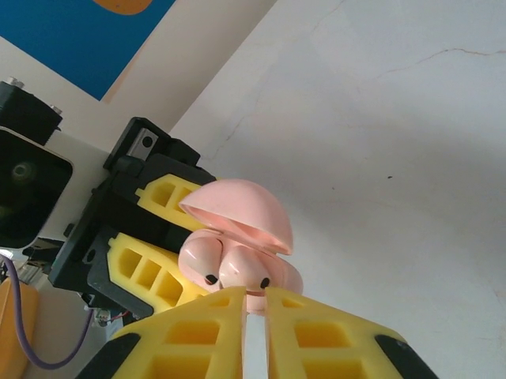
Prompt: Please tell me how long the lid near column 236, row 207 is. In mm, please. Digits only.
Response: 35

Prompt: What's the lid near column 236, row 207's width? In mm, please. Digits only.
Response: 20

